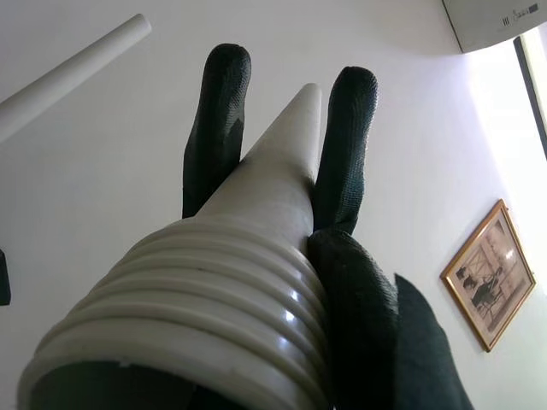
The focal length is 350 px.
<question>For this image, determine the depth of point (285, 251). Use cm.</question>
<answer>6.2</answer>
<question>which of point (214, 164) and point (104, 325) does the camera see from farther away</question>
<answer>point (214, 164)</answer>
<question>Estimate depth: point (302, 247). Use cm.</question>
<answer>7.7</answer>
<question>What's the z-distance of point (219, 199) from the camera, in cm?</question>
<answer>8.8</answer>
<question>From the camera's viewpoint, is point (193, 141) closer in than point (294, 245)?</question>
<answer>No</answer>
